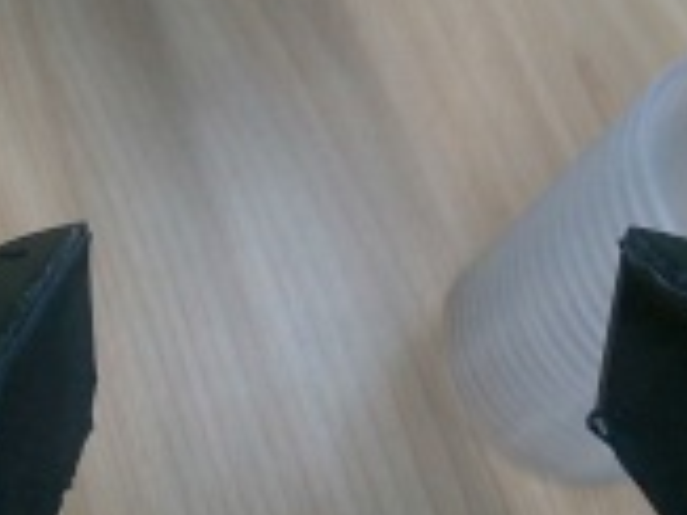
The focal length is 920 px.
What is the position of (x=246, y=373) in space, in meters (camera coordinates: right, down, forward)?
(-0.025, 0.029, 0.227)

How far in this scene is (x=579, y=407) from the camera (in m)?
0.208

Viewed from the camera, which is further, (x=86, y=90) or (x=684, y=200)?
(x=86, y=90)

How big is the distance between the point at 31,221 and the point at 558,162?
163 millimetres

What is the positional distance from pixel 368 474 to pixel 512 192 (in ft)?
0.339

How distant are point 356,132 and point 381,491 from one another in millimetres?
106

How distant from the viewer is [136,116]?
0.821 feet

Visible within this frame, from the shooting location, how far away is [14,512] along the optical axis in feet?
0.244

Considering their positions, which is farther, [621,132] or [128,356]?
[128,356]

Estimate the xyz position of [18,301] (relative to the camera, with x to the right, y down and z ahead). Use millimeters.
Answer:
(-30, 4, 81)

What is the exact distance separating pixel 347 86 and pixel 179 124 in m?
0.056

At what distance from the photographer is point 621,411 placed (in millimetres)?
103

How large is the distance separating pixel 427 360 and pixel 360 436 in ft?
0.099

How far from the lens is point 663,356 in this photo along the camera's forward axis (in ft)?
0.309

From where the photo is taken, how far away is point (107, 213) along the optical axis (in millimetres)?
234

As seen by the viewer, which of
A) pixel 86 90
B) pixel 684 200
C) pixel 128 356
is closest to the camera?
pixel 684 200

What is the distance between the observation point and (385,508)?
0.223 meters

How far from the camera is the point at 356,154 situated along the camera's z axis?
270 millimetres

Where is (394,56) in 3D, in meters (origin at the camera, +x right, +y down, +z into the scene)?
(0.015, -0.063, 0.293)

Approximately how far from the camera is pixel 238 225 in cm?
24.5

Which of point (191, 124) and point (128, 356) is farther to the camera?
point (191, 124)

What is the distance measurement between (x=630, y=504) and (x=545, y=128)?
119 millimetres

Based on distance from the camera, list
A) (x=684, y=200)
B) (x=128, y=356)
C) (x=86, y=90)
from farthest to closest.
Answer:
(x=86, y=90), (x=128, y=356), (x=684, y=200)
